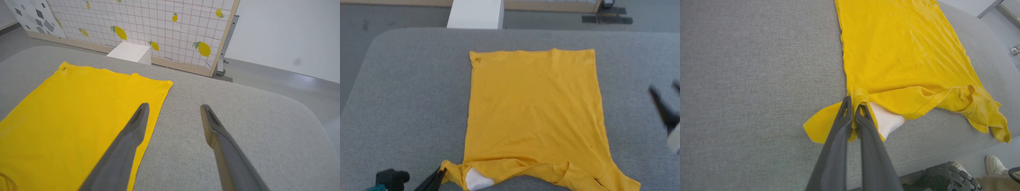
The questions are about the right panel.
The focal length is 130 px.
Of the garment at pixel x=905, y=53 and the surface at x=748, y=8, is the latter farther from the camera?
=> Nope
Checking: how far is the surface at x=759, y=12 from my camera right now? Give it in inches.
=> Estimated at 8.1 inches.
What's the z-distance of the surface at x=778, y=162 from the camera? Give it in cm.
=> Roughly 15.5 centimetres.
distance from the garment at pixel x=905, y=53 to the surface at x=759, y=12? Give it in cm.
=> 27.4 centimetres
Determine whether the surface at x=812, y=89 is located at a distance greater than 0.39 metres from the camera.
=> Nope
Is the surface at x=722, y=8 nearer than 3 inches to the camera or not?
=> Nope
